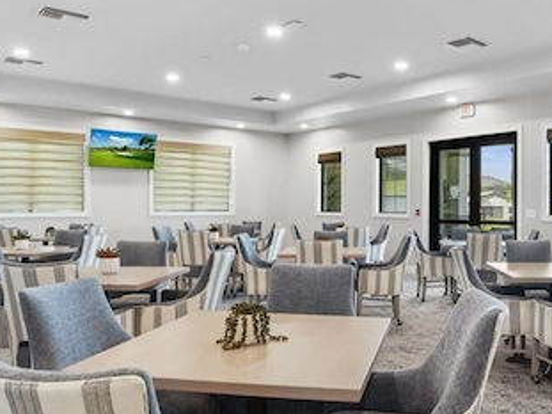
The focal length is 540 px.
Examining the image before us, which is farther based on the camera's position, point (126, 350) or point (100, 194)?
point (100, 194)

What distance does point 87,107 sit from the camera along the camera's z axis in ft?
32.5

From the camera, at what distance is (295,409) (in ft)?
7.14

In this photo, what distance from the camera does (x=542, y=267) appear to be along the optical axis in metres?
4.16

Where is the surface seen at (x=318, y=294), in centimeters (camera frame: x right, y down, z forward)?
(24, 46, 287)

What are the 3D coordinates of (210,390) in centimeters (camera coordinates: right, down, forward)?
(-17, 52, 160)

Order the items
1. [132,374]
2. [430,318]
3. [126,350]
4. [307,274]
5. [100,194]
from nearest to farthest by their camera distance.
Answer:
1. [132,374]
2. [126,350]
3. [307,274]
4. [430,318]
5. [100,194]

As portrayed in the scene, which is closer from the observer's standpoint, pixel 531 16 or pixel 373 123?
pixel 531 16

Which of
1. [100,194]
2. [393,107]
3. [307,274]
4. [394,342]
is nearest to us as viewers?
[307,274]

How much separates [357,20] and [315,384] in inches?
190

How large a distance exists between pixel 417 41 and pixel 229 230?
446 centimetres

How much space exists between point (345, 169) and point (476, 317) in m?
9.19

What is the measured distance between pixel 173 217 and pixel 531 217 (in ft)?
22.1

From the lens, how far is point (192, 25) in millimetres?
6126

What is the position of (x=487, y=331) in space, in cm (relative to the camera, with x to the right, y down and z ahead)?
(59, 35, 144)

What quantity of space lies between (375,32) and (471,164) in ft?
11.2

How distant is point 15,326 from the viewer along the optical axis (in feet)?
11.8

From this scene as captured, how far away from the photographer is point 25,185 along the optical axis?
988 centimetres

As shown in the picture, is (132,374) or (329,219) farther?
(329,219)

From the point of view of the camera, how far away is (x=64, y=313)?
86.5 inches

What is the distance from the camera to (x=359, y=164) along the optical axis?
10.4m

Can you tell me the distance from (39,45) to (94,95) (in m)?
2.36

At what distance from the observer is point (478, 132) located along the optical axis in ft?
26.6
